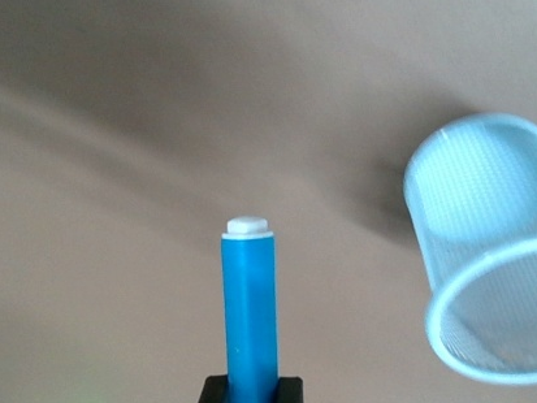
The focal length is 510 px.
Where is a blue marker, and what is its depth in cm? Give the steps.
Pixel: (247, 245)
Opposite edges: (228, 374), (276, 372)
Apparent span = sqrt((276 - 228)**2 + (374 - 372)**2) = 48 px
True span ~ 1.4 cm
Distance = focal length * true span / apparent span = 510 * 1.4 / 48 = 14.9 cm
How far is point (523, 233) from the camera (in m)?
0.18
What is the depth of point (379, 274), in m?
0.32
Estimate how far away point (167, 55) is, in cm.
24.2
